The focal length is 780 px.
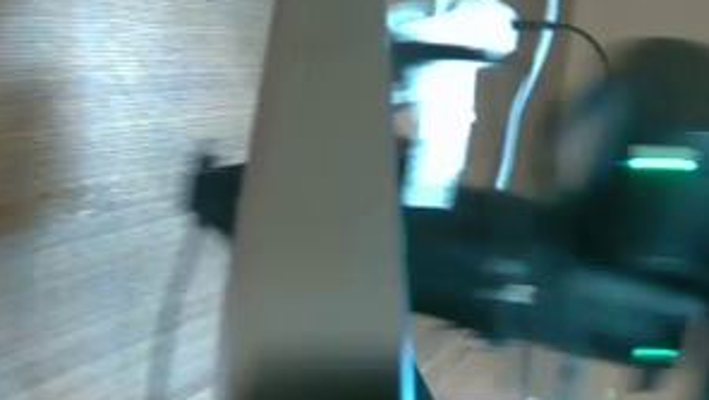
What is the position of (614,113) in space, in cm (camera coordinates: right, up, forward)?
(8.1, 2.7, 24.3)

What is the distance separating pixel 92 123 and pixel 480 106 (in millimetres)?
482

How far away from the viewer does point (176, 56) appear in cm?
39.4

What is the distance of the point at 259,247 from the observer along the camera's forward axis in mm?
69

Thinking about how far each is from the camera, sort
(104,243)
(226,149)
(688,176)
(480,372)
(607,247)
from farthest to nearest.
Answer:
(480,372) > (226,149) > (104,243) > (607,247) > (688,176)

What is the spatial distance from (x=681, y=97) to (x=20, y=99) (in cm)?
25.5

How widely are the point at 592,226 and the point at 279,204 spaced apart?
0.21 metres

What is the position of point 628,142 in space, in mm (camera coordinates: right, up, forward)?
(85, 18, 241)

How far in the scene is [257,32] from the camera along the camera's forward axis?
17.56 inches

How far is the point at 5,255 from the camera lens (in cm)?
33.2

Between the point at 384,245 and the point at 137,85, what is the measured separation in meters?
0.33

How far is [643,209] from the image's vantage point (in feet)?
0.83

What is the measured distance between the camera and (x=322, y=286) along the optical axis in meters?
0.07

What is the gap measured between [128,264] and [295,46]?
328 millimetres

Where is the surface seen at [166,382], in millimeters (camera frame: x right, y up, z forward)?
(-104, -99, 440)

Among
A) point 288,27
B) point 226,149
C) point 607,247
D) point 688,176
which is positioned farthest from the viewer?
point 226,149

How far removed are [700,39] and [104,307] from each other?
803 millimetres

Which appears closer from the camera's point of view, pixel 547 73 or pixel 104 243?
pixel 104 243

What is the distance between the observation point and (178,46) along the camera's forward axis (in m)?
0.39

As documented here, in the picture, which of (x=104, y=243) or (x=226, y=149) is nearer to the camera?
(x=104, y=243)

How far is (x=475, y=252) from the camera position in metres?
0.29

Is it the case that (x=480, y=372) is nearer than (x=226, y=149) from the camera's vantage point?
No

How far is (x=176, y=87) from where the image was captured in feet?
1.31
